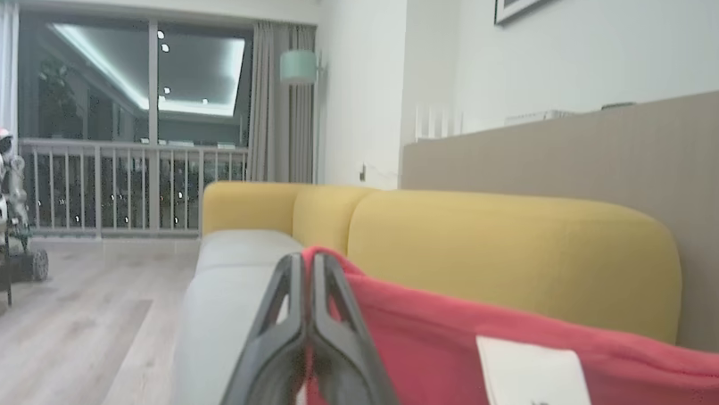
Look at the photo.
In this picture, how far from the camera is the point at x=599, y=99? Answer in m. Answer: 1.41 m
Less than 3 m between the lens and the point at x=678, y=95? Return a boolean. Answer: True
Range to the point at x=277, y=234? Answer in m. Answer: 2.50 m
How much distance separates the camera from the point at x=254, y=128? Answer in m. Answer: 3.72 m
distance camera the point at x=310, y=103
Answer in m. Answer: 3.89 m
camera to the point at x=14, y=45 distance pls
Answer in m. Answer: 3.13 m
Is the point at x=273, y=161 out past 2 m from the camera? Return a boolean. Answer: True
